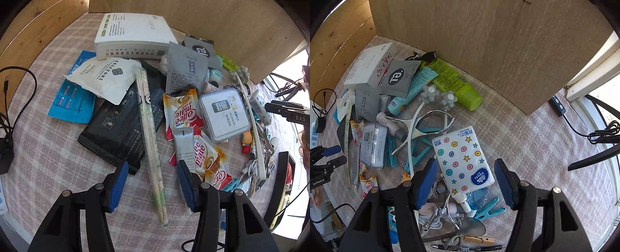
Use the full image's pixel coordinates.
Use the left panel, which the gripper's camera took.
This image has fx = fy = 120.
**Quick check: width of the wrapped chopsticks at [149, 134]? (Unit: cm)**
1.4 centimetres.

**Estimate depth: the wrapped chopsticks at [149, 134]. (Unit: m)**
0.127 metres.

